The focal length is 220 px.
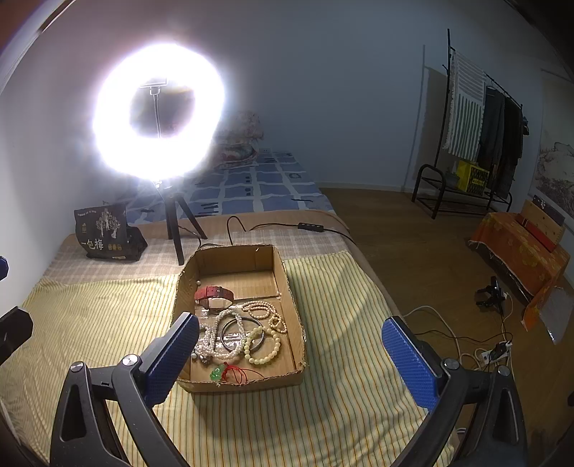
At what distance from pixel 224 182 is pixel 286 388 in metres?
0.91

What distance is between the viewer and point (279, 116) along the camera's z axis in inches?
57.01

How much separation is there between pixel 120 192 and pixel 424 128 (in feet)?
7.89

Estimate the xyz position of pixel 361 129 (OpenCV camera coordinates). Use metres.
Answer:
(0.597, -0.995, 1.571)

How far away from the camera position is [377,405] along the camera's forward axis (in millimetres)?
231

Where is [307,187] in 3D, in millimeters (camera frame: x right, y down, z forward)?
(82, -272, 933)

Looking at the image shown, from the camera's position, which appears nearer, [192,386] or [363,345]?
[192,386]

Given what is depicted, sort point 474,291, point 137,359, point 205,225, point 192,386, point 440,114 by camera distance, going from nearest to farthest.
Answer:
point 137,359 → point 192,386 → point 205,225 → point 474,291 → point 440,114

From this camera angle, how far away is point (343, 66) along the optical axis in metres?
1.23

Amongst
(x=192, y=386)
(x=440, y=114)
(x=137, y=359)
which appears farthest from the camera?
(x=440, y=114)

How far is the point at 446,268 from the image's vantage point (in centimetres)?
100.2

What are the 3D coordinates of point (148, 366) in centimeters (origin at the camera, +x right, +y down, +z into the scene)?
(-5.3, 4.4, 6.2)

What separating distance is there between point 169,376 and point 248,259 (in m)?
0.36

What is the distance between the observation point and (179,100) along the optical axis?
1.020ft

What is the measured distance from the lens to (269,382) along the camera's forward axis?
0.23m

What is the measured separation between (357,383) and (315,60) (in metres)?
1.86

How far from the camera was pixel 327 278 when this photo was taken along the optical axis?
17.17 inches

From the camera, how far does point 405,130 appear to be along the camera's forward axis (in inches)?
62.09

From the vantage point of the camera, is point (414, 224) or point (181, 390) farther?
point (414, 224)

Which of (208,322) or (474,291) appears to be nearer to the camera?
(208,322)

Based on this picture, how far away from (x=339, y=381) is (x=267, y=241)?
36.9 centimetres

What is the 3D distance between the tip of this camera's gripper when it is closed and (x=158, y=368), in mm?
82

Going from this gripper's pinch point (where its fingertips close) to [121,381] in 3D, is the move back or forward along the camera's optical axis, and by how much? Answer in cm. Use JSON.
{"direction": "back", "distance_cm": 7.9}

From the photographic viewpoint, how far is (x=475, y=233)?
113.3cm

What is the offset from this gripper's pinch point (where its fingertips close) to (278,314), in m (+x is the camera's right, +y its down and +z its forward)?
(-0.019, 0.071, 0.227)

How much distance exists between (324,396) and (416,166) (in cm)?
219.6

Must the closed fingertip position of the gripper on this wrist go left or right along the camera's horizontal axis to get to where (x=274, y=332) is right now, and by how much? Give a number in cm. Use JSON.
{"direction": "left", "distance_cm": 2.3}
